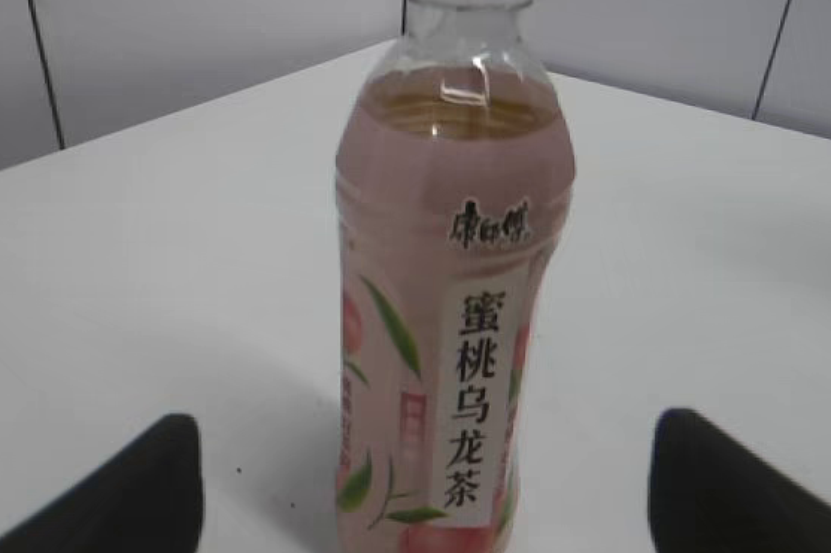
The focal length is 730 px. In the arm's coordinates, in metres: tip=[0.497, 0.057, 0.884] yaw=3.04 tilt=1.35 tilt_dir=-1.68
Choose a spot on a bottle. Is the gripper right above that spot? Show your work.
Bottle: pixel (446, 319)
Going straight down, the gripper lands: below the image
Gap right in the image ≈ 0.007 m
Gap up in the image ≈ 0.068 m
Image right, in the arm's axes = (cos(yaw), sin(yaw)) = (cos(3.04), sin(3.04)) = (-0.995, 0.101)
Image up, in the arm's axes = (-sin(yaw), cos(yaw)) = (-0.101, -0.995)
Move = gap right × image right + gap up × image up = 0.007 × (-0.995, 0.101) + 0.068 × (-0.101, -0.995) = (-0.014, -0.067) m
New position = tip + move = (0.497, 0.057) + (-0.014, -0.067) = (0.483, -0.010) m
Distance to move = √((-0.014)² + (-0.067)²) = 0.068 m
Lined up (within 0.02 m)? 0.068 ≥ 0.02, so no
